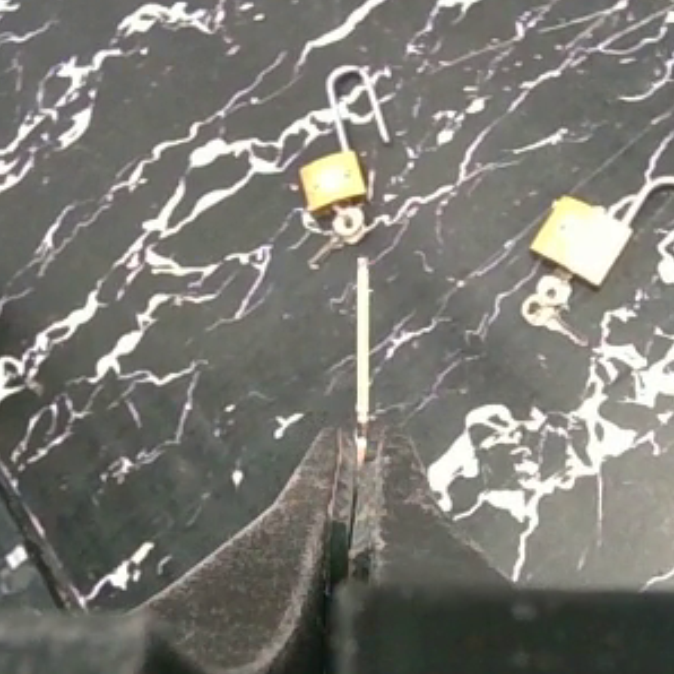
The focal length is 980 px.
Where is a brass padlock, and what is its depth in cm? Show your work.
Location: (582, 238)
Edges: (522, 307), (673, 177)
Size in pixels = √((673 − 522)² + (307 − 177)²) = 199 px
Physical size ≈ 9.3 cm
Depth = focal length × physical size / size in pixels = 980 × 9.3 / 199 = 45.8 cm
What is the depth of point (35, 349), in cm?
51.9
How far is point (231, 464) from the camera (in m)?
0.471
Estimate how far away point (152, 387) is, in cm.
49.5
